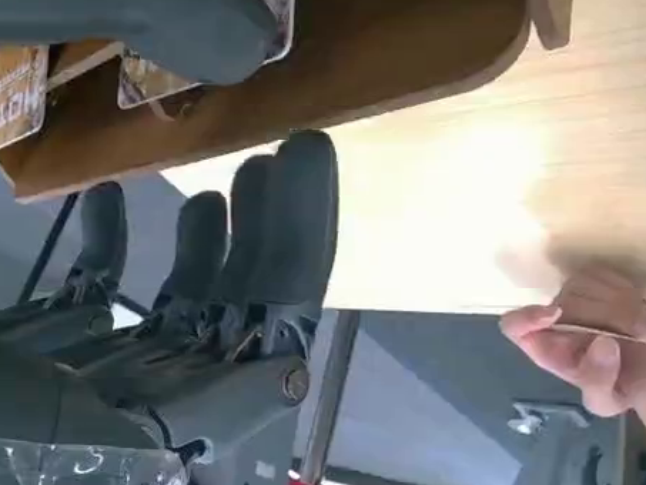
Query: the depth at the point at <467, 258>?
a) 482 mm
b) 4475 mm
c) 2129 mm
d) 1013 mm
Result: a) 482 mm
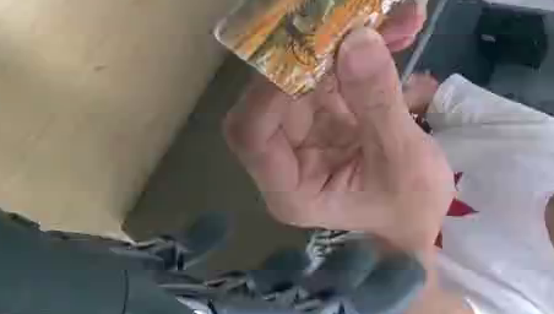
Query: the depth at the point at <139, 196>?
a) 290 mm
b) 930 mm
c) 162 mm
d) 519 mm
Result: d) 519 mm
